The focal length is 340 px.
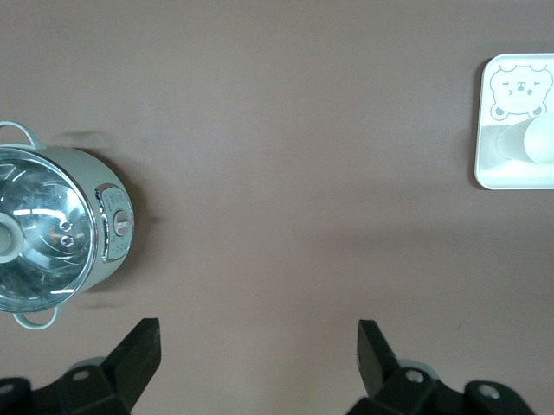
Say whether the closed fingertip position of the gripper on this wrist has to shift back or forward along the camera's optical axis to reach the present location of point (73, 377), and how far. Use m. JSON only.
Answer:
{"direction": "back", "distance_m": 0.061}

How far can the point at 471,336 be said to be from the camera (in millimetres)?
623

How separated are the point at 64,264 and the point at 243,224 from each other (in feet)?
0.990

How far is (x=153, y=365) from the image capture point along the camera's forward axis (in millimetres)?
145

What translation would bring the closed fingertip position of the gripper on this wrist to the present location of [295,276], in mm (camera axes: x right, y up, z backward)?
(39, -57, -450)

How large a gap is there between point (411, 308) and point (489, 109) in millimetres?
373

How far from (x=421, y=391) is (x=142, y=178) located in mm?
584

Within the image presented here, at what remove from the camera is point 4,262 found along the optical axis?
20.34 inches

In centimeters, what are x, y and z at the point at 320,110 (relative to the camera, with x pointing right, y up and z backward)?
(7.0, 17.2, -57.1)

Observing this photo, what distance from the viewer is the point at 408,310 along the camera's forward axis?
2.029 ft

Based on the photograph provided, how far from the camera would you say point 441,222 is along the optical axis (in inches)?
23.39

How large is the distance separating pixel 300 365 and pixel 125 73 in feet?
2.020

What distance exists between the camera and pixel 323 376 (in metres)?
0.641

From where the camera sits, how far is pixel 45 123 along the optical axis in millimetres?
583

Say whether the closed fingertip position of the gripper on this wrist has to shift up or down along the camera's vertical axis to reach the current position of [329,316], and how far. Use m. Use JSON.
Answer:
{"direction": "down", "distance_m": 0.134}

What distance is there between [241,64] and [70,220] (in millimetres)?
378

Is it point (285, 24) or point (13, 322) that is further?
point (13, 322)

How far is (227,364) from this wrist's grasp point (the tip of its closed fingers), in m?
0.538

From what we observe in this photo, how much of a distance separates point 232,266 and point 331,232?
0.191 meters

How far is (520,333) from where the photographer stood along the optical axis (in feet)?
2.034

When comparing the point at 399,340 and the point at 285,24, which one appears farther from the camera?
the point at 399,340

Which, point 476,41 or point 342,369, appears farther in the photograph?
point 342,369

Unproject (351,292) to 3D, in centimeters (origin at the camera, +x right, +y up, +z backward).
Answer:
(13.2, -15.0, -61.6)

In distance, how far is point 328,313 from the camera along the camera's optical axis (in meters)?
0.622

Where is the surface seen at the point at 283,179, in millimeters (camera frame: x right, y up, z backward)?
(7, 56, -589)
